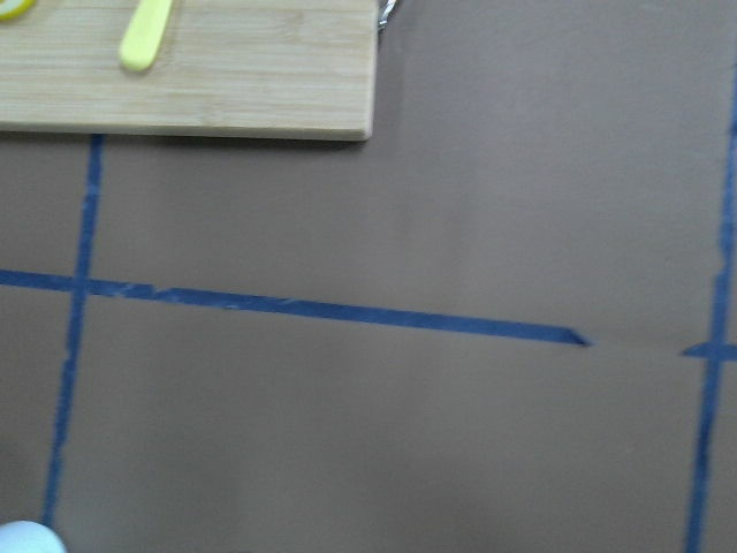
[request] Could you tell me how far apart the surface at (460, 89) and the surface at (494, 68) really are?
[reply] 2.5 cm
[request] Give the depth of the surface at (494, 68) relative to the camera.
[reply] 33.3 cm
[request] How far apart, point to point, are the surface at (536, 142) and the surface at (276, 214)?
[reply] 16.8 cm
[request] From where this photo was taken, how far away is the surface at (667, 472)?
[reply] 31.9 cm
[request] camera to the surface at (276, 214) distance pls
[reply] 33.7 cm
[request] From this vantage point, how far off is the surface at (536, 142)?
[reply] 33.0 cm
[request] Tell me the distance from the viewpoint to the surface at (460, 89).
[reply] 33.4 cm
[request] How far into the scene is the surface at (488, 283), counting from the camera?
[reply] 32.8 cm
